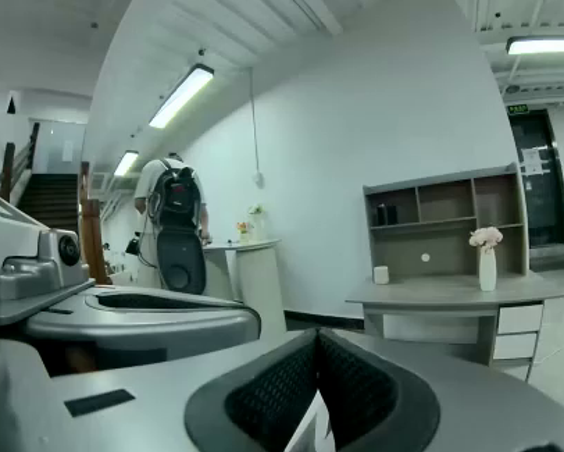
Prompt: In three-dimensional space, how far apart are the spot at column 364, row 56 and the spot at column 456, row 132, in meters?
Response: roughly 0.855 meters

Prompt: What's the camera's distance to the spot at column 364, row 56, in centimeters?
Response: About 117.8 centimeters from the camera.

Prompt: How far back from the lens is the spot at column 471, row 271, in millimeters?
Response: Roughly 869 millimeters.

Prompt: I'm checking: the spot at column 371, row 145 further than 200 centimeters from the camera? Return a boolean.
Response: False

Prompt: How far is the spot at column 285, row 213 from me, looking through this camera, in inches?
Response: About 68.3 inches from the camera.

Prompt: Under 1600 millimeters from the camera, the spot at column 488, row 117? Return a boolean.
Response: True

